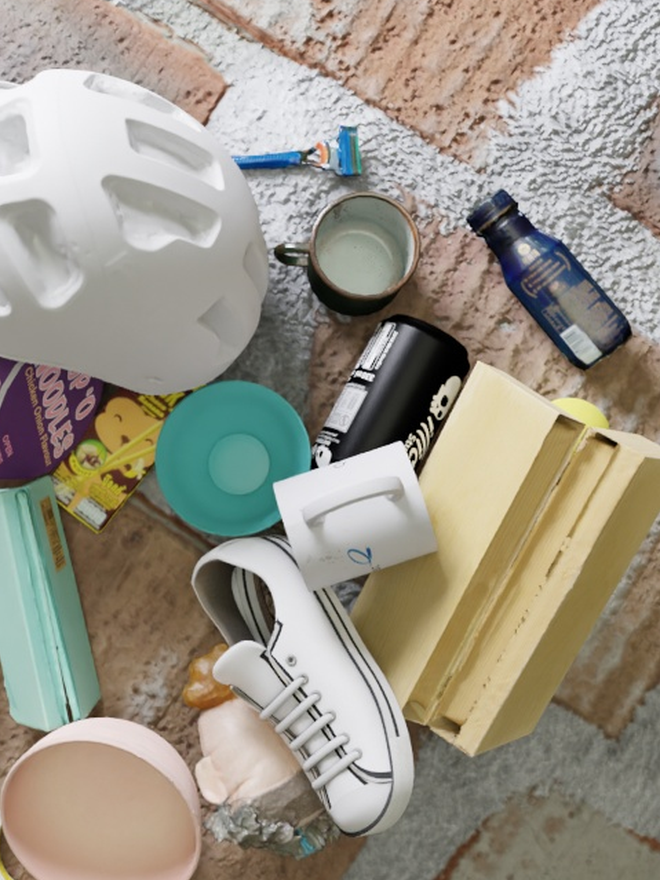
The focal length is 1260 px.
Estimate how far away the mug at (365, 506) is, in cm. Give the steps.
Endpoints: (287, 539), (423, 494)
Real size ≈ 10.2 cm
Apparent size = √((423 - 287)² + (539 - 494)²) = 143 px
Depth = focal length · real size / apparent size = 1260 · 10.2 / 143 = 89.9 cm
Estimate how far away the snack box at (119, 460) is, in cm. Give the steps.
Endpoints: (184, 392), (86, 526)
Real size ≈ 13.4 cm
Apparent size = √((184 - 86)² + (526 - 392)²) = 166 px
Depth = focal length · real size / apparent size = 1260 · 13.4 / 166 = 101.7 cm
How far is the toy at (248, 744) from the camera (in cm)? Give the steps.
Endpoints: (191, 662), (304, 857)
Real size ≈ 17.4 cm
Apparent size = √((304 - 191)² + (857 - 662)²) = 225 px
Depth = focal length · real size / apparent size = 1260 · 17.4 / 225 = 97.4 cm
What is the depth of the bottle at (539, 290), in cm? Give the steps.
Endpoints: (481, 202), (610, 354)
Real size ≈ 16.0 cm
Apparent size = √((610 - 481)² + (354 - 202)²) = 199 px
Depth = focal length · real size / apparent size = 1260 · 16.0 / 199 = 101.3 cm
